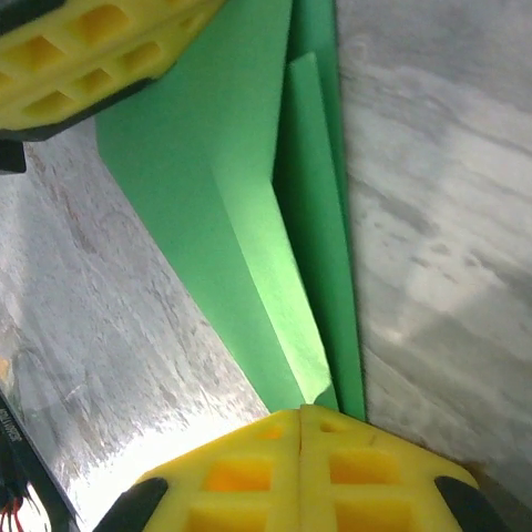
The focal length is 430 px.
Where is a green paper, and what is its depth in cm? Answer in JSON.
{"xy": [306, 177], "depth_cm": 8.3}
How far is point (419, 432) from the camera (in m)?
0.077
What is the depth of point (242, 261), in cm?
10.0
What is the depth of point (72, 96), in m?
0.099
